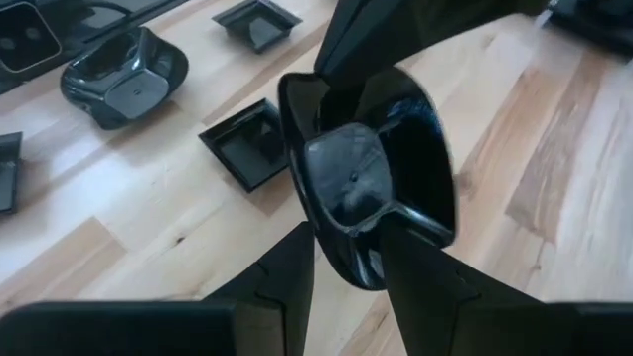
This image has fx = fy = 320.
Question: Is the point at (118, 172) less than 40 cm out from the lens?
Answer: Yes

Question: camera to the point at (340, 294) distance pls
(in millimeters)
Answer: About 199 mm

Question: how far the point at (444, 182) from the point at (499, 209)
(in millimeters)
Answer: About 149 mm

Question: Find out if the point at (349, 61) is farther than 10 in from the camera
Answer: No

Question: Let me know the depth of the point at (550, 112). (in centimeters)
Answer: About 30.1 cm

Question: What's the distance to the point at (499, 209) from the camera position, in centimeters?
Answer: About 24.1 cm

